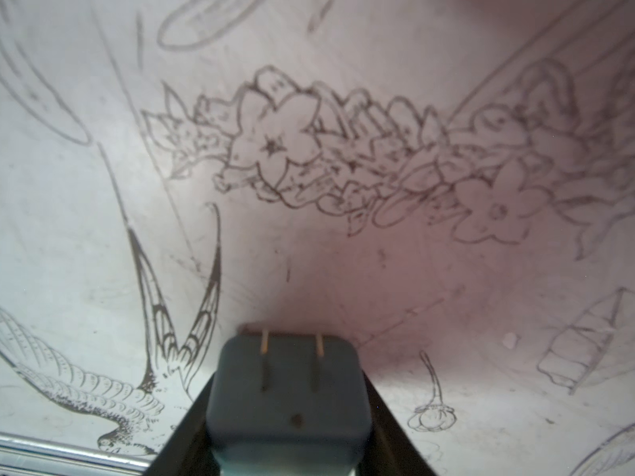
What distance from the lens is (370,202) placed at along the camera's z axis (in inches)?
2.46

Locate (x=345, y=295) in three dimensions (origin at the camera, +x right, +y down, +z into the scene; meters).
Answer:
(0.008, 0.015, 0.078)

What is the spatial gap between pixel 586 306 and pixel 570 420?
0.222ft

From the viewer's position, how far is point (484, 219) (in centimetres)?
6.7

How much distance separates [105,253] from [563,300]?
0.126 m

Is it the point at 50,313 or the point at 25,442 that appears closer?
the point at 50,313

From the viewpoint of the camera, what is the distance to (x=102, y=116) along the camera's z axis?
4.8 centimetres

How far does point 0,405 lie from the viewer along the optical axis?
0.104 meters

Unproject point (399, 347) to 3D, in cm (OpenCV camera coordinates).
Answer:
(2.6, 3.3, 9.1)

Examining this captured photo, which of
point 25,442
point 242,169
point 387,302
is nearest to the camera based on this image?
point 242,169

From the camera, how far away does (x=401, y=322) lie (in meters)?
0.085

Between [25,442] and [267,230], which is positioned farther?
[25,442]

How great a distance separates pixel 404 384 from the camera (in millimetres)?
103

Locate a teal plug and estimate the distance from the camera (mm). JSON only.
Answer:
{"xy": [287, 404], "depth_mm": 71}

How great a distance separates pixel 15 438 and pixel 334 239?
192 millimetres

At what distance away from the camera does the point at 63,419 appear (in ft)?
0.366

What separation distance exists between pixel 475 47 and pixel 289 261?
0.054 m

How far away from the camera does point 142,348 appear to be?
87mm
